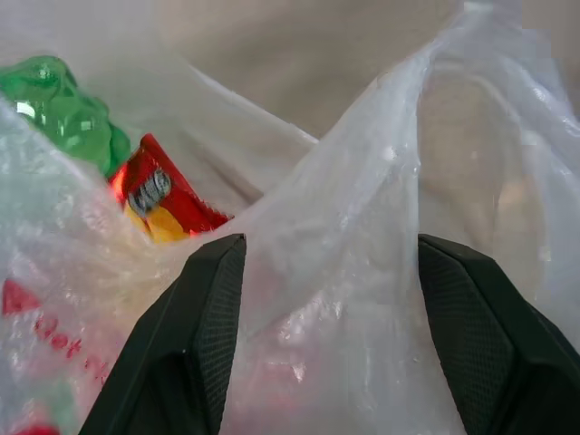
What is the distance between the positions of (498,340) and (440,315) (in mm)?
21

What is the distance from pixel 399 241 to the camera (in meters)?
0.10

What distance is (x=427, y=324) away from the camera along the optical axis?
9.8 cm

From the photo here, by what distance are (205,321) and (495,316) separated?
0.174 ft

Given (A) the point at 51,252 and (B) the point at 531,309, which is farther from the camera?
(A) the point at 51,252

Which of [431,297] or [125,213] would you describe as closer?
[431,297]

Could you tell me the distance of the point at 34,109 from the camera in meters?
0.15

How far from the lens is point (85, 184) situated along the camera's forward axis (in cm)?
14.0

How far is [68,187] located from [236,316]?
9.3 cm

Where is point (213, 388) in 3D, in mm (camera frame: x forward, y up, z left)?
(70, -32, 15)

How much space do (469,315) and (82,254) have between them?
0.13 meters

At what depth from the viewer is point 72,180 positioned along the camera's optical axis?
0.14m

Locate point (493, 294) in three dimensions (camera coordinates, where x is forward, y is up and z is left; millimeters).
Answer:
(69, -14, -39)

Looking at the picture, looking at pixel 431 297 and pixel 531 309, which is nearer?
pixel 531 309

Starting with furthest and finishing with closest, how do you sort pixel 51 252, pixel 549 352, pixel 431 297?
pixel 51 252 > pixel 431 297 > pixel 549 352

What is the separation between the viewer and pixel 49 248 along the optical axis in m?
0.13

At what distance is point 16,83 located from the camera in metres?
0.15

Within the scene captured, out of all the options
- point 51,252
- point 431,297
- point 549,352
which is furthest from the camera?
point 51,252

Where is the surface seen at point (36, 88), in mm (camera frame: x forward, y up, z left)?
(152, 57, 109)

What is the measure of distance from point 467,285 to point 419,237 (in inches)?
0.80

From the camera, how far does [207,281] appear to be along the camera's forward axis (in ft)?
0.24

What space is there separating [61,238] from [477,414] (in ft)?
0.46

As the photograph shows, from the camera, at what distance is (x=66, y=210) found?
0.14 m
